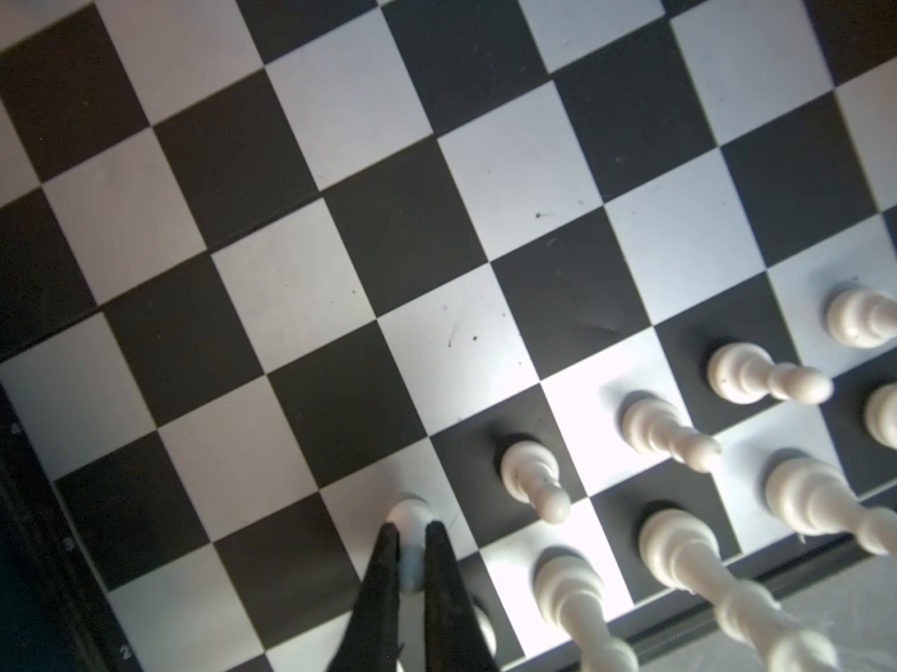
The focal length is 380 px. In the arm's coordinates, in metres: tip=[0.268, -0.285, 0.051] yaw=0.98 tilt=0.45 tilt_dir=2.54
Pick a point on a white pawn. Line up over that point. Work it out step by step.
White pawn: pixel (407, 512)
Where the gripper would land: (409, 522)
Error right in the picture ~ -0.001 m
Error up in the picture ~ 0.004 m
Picture right, in the arm's axes = (cos(yaw), sin(yaw)) = (cos(0.98), sin(0.98)) = (0.557, 0.830)
Picture up, in the arm's axes = (-sin(yaw), cos(yaw)) = (-0.830, 0.557)
Move = error right * picture right + error up * picture up = -0.001 * (0.557, 0.830) + 0.004 * (-0.830, 0.557) = (-0.004, 0.001) m
Goal = tip + move = (0.268, -0.285) + (-0.004, 0.001) = (0.264, -0.284) m
Distance to move = sqrt((-0.004)**2 + 0.001**2) = 0.004 m
Lined up already (within 0.02 m)? 0.004 < 0.02, so yes
